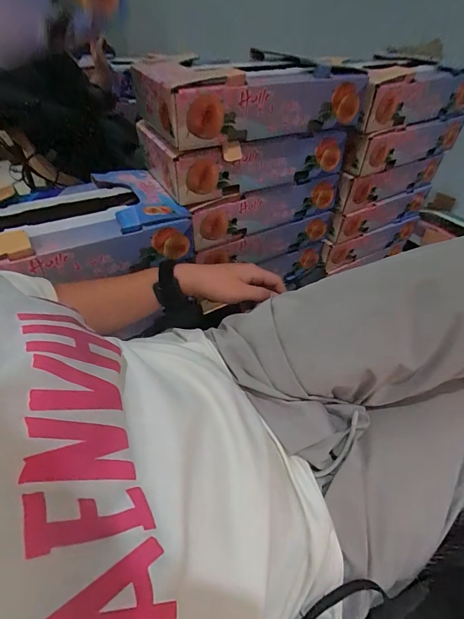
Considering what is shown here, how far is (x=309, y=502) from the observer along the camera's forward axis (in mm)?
328

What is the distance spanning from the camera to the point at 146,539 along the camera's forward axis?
18.4 cm

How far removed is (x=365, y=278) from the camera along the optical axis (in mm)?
402

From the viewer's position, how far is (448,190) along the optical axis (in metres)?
1.40

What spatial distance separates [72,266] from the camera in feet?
1.93

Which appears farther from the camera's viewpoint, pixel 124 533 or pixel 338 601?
pixel 338 601

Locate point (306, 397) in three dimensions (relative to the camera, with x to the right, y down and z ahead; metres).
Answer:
(0.081, 0.095, 0.371)

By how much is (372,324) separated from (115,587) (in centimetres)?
31.7

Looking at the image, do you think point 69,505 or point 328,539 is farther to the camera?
point 328,539

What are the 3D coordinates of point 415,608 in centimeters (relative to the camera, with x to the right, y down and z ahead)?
(17.5, 28.6, 32.8)

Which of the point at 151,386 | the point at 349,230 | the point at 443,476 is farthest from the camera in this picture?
the point at 349,230

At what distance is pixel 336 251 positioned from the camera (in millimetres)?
982

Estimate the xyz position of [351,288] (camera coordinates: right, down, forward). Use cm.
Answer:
(13.9, -2.5, 39.9)

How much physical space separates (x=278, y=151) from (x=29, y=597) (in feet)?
2.40

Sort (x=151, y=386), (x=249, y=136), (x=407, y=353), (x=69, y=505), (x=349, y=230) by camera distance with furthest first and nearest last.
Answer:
1. (x=349, y=230)
2. (x=249, y=136)
3. (x=407, y=353)
4. (x=151, y=386)
5. (x=69, y=505)

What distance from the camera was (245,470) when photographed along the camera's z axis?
27.1 centimetres

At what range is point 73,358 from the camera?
0.22m

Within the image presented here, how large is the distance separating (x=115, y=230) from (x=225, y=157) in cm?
24.7

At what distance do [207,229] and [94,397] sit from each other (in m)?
0.56

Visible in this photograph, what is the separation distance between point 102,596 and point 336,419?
30.3 cm

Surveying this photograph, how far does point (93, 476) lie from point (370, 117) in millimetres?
849

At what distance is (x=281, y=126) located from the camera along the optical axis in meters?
0.65

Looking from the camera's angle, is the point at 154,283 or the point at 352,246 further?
the point at 352,246
